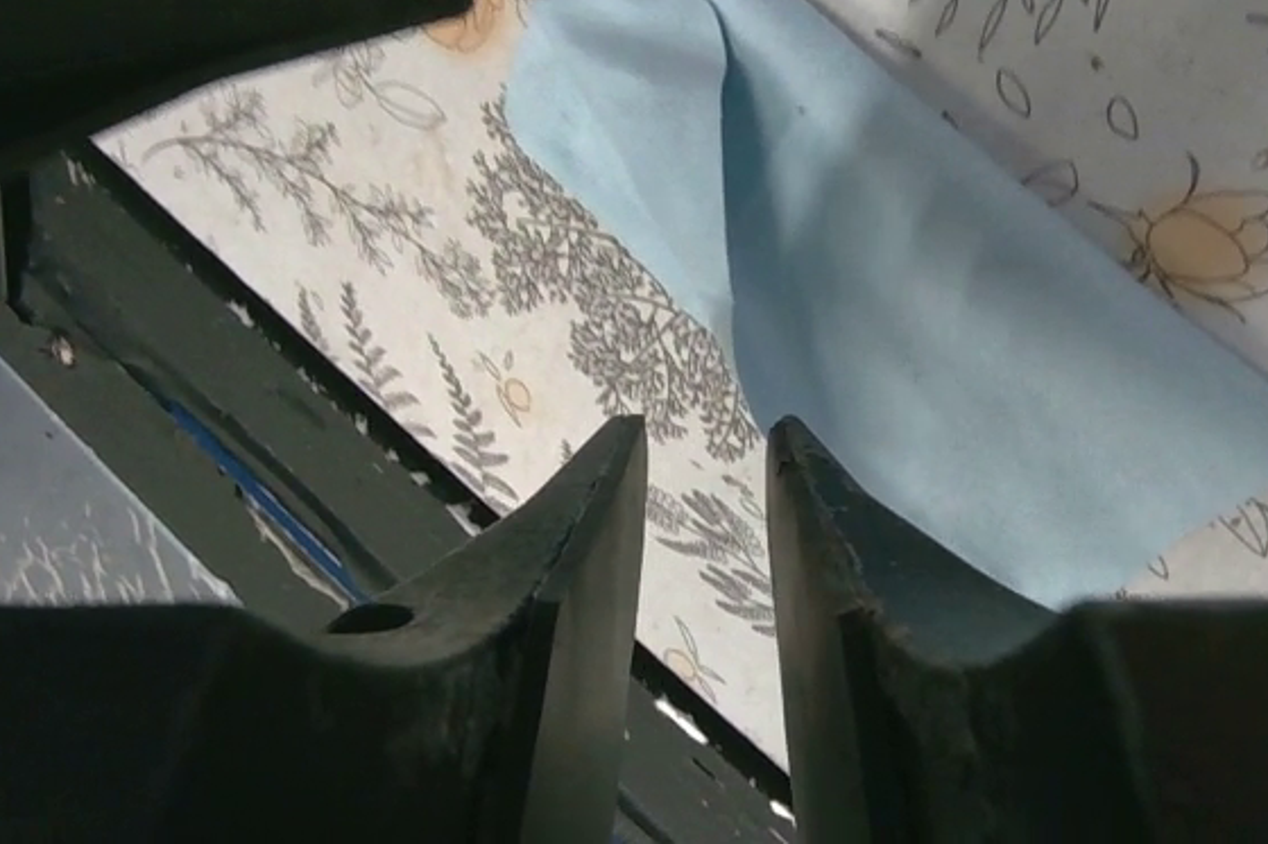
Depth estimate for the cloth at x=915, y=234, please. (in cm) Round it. 16cm
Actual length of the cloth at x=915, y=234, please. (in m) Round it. 0.14m
